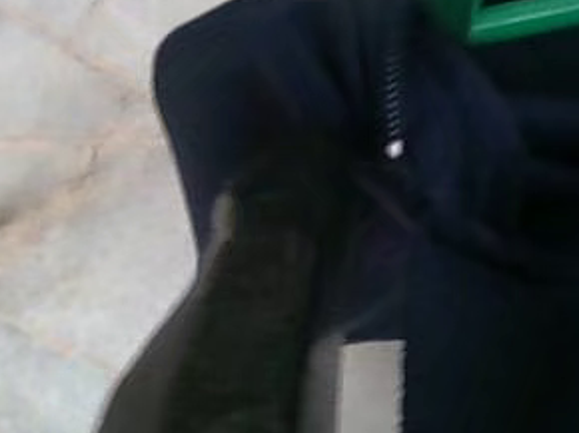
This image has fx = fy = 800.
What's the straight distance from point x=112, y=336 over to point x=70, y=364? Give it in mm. 42 mm
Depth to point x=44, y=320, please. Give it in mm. 764 mm
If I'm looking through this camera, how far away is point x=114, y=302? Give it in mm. 764 mm
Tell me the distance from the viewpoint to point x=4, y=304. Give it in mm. 764 mm
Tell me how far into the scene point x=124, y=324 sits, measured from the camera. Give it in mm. 763 mm
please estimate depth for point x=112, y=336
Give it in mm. 761 mm
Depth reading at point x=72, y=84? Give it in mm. 782 mm
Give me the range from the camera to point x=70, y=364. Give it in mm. 759 mm
